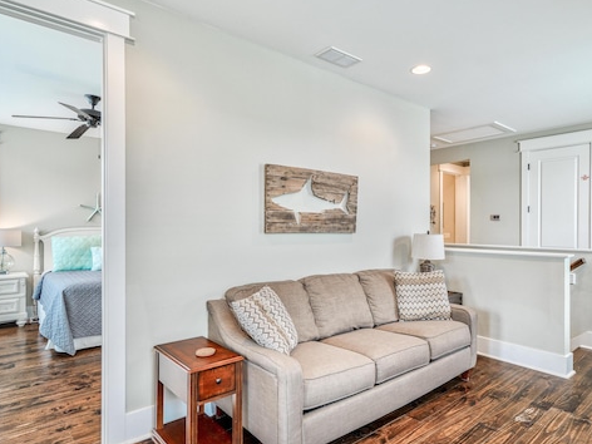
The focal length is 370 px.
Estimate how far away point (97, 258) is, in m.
5.105
